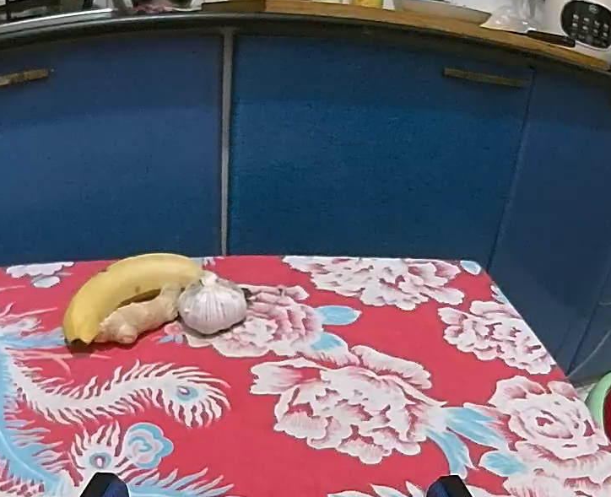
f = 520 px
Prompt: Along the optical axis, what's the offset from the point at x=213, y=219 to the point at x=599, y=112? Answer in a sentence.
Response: Relative to the camera, the point at x=599, y=112 is deeper than the point at x=213, y=219 by 0.139 meters.

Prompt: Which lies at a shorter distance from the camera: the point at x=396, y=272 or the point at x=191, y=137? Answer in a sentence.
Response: Weighing the point at x=396, y=272 against the point at x=191, y=137 for camera distance, the nearer is the point at x=396, y=272.

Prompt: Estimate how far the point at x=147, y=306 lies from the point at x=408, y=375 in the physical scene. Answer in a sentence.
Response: distance from the point at x=408, y=375 to the point at x=147, y=306 is roughly 0.213 meters

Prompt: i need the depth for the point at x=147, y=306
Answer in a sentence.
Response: From the lens, the point at x=147, y=306 is about 0.404 meters away.

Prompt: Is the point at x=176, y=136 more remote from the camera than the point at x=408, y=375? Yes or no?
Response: Yes

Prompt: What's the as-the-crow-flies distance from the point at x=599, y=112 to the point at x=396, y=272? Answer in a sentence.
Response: As the crow flies, the point at x=599, y=112 to the point at x=396, y=272 is 0.590 meters.

